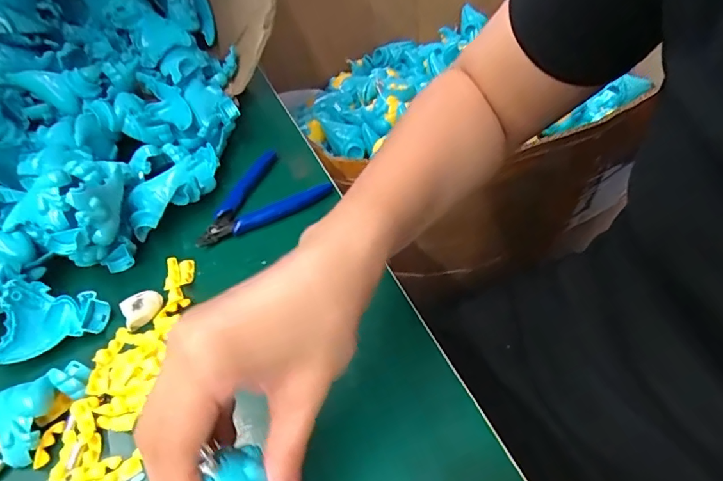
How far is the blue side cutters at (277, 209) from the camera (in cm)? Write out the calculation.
Edge pixels: (200, 246), (328, 182)
Actual span ≈ 12.4 cm
Span in the image = √((328 − 200)² + (246 − 182)²) = 143 px
Focal length ≈ 480 px
Distance = focal length × actual span ÷ span in the image = 480 × 12.4 ÷ 143 = 41.6 cm
